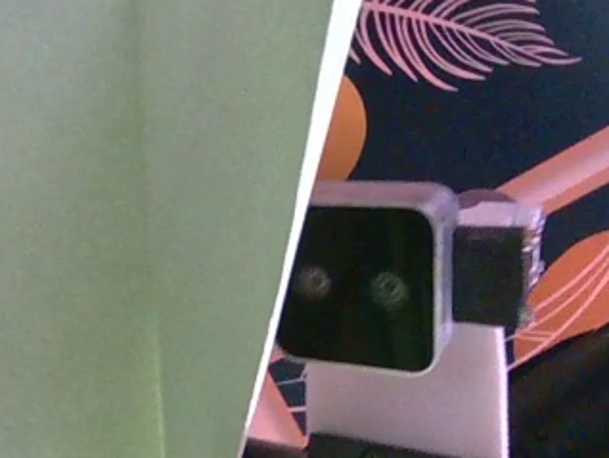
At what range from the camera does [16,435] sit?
142 mm

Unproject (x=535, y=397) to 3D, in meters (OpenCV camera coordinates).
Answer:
(0.070, 0.052, 0.241)

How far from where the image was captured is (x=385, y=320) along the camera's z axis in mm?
180

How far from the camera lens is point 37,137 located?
0.151m

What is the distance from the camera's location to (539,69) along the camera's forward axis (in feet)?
2.335

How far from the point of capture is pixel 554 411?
235 millimetres

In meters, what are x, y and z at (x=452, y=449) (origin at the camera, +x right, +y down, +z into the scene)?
(0.035, 0.052, 0.184)

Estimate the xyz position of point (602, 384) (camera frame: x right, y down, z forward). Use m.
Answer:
(0.086, 0.046, 0.234)

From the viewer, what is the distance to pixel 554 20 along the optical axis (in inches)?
28.04

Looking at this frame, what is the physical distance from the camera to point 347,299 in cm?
18.3

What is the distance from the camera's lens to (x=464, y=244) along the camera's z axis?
0.175 metres

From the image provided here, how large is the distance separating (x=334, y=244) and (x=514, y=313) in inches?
1.68

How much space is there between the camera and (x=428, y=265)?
174 millimetres
